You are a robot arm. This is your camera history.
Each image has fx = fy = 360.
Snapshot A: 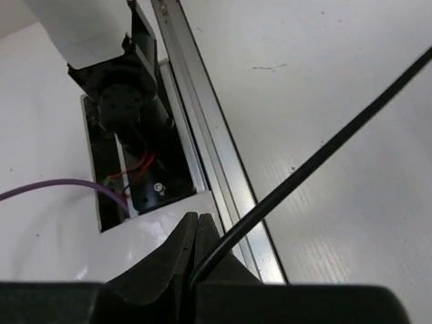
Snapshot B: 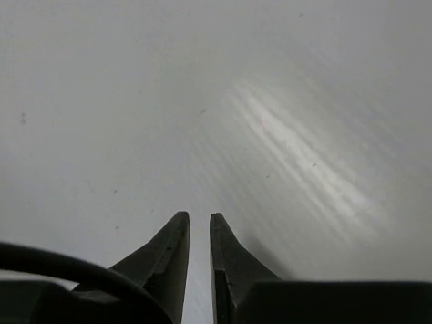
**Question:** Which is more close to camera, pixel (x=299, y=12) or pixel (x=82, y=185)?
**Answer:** Pixel (x=299, y=12)

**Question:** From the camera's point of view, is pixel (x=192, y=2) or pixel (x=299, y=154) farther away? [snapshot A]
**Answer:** Pixel (x=192, y=2)

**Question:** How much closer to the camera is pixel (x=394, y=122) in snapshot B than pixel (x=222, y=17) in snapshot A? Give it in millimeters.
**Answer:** 338 millimetres

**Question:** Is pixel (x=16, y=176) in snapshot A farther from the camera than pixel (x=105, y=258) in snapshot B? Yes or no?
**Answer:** Yes

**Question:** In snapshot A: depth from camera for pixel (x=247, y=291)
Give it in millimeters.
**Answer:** 33 millimetres

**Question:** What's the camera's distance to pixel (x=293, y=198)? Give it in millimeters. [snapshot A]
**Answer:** 353 millimetres

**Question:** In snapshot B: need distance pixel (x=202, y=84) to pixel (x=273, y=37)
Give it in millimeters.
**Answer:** 45 millimetres

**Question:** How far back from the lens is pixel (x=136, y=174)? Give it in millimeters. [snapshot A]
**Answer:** 403 millimetres

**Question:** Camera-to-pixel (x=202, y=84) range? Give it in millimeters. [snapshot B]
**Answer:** 202 millimetres

